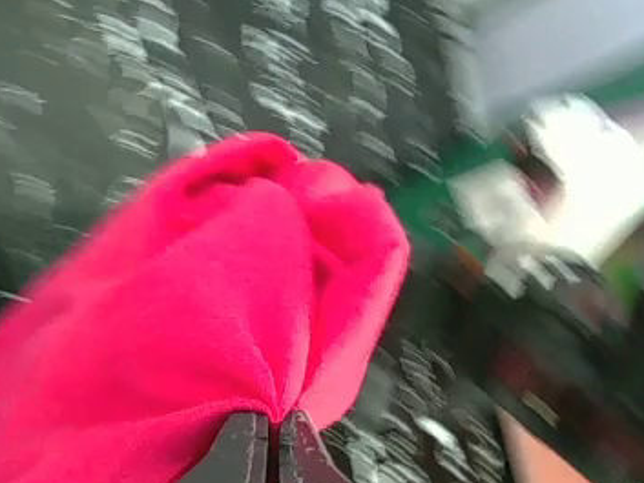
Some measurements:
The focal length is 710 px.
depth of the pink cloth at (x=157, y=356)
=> Roughly 152 mm.
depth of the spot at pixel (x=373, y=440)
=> Roughly 627 mm.
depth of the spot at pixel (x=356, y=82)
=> Roughly 720 mm.
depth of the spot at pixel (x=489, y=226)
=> Roughly 601 mm.
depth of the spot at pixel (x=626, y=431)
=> Roughly 276 mm.
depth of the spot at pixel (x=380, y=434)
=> Roughly 633 mm.
